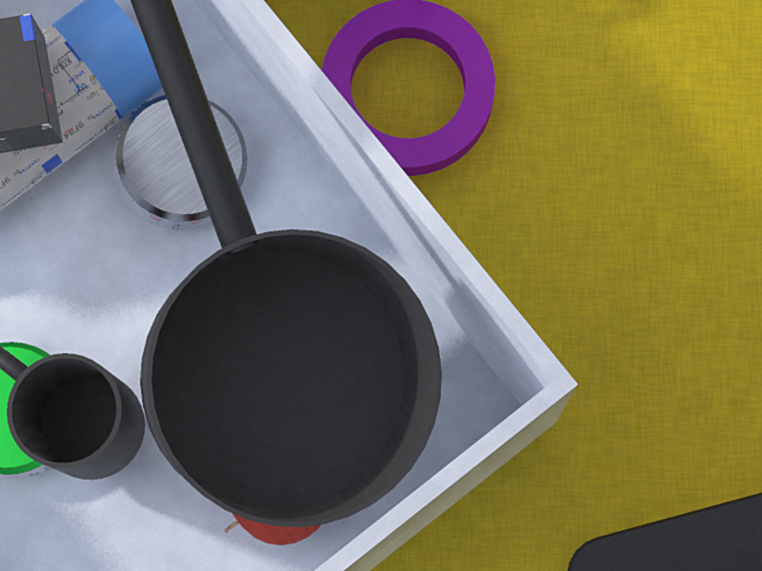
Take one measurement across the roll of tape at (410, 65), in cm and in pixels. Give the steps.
Real size ≈ 11.6 cm
Edges: (365, 10), (475, 144)
Size in the image = √((475 − 365)² + (144 − 10)²) = 173 px
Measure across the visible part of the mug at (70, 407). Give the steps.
Real size ≈ 7.0 cm
Edges: (64, 473), (75, 354)
Size in the image = √((75 − 64)² + (473 − 354)²) = 120 px
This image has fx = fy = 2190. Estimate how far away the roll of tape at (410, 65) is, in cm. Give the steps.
Depth = focal length × real size ÷ size in the image = 2190 × 11.6 ÷ 173 = 146.8 cm
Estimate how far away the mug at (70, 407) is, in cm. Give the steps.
Depth = focal length × real size ÷ size in the image = 2190 × 7.0 ÷ 120 = 127.8 cm
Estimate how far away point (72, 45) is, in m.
1.384
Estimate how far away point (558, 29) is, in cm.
146.7
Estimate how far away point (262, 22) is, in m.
1.291
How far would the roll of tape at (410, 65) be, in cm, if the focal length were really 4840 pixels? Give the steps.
Depth = focal length × real size ÷ size in the image = 4840 × 11.6 ÷ 173 = 324.5 cm
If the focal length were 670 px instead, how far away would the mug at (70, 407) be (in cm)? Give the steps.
Depth = focal length × real size ÷ size in the image = 670 × 7.0 ÷ 120 = 39.1 cm
